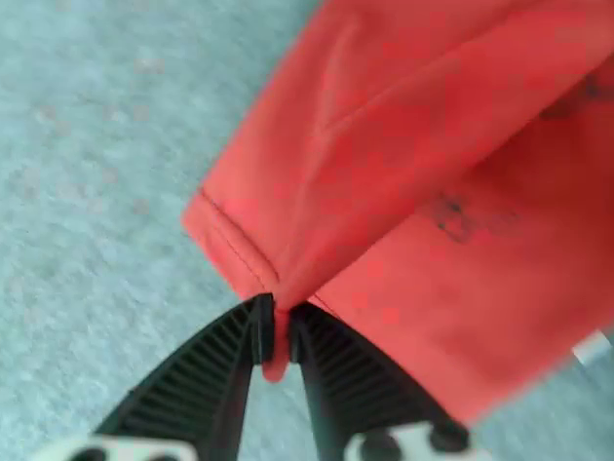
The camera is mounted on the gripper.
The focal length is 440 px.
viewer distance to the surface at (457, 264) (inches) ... 7.1
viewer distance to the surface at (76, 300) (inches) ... 10.1
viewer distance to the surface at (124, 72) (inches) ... 8.9
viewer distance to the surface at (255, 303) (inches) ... 4.9
